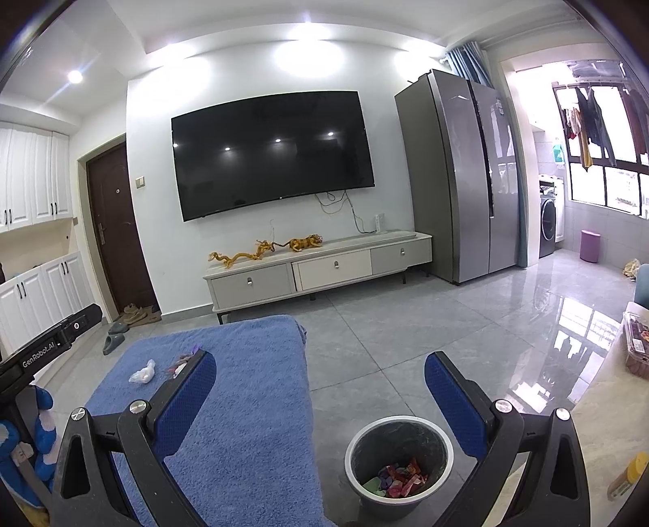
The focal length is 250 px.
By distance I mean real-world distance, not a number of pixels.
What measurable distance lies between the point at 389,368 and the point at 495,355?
0.573 metres

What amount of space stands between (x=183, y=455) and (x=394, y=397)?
0.857m

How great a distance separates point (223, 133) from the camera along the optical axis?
5.124ft

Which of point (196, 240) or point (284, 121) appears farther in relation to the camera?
point (196, 240)

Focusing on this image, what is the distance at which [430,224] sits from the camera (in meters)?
1.965

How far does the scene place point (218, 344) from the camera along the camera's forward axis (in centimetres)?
62.2

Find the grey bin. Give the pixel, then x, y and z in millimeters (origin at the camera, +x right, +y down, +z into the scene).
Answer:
(400, 462), at (231, 521, 557)

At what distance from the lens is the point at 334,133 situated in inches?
69.14

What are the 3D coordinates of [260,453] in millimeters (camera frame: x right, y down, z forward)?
(-90, 256, 304)

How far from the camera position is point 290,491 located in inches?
9.34

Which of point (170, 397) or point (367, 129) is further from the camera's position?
point (367, 129)

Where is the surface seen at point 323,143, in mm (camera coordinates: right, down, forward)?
(25, -1105, 1767)

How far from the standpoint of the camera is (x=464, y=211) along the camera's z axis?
1600 mm

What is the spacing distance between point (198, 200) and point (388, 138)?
171.0cm

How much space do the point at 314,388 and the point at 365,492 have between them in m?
0.718

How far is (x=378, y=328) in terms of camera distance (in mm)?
1469

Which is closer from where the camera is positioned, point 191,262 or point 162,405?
point 162,405

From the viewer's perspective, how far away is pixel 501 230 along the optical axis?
1749 millimetres
